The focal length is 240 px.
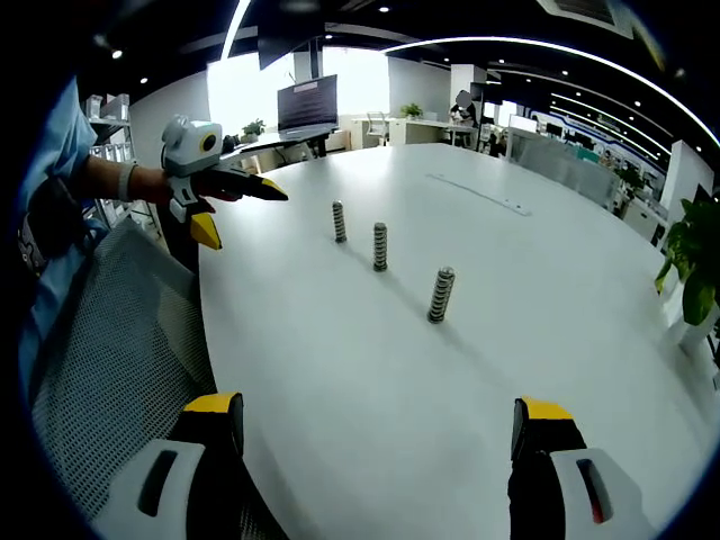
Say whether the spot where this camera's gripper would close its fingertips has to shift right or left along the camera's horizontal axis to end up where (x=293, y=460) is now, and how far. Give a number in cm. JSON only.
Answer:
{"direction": "left", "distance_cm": 6.0}

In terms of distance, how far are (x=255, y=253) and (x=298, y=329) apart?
17.0cm

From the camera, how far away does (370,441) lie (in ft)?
0.47

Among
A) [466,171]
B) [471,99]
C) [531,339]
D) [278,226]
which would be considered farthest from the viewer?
[471,99]

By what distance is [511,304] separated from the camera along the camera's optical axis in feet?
0.77

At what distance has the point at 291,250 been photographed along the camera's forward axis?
320 millimetres

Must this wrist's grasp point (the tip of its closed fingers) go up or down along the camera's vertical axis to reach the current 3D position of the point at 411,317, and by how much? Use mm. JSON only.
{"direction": "up", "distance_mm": 32}

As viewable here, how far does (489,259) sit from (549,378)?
0.18m

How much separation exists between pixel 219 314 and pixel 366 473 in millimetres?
223

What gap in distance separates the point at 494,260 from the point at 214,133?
0.39 metres

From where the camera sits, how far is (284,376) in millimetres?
181

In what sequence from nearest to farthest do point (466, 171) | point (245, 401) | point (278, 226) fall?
point (245, 401), point (278, 226), point (466, 171)

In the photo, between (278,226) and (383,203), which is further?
(383,203)

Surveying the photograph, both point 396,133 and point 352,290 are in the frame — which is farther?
point 396,133

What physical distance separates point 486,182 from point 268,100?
4.22 metres

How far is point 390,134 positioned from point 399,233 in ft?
13.12

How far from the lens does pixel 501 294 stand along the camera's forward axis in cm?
24.7

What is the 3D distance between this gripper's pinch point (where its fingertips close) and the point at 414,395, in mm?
56

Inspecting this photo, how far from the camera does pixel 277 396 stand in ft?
0.55

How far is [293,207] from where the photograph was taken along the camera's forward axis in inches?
17.21

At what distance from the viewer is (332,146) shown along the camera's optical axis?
4.10 meters

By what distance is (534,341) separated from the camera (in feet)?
0.64

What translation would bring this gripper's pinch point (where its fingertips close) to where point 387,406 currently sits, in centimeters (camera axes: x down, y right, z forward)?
(2.8, 0.7, 3.7)

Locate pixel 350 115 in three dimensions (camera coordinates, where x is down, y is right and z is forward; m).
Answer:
(-3.317, -0.423, 3.722)

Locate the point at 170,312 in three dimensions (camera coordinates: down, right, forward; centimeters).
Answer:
(3.3, -26.7, 23.1)

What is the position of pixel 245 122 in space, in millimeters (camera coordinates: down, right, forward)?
(-2807, -2151, 2903)

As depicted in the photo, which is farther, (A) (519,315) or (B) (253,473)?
(A) (519,315)
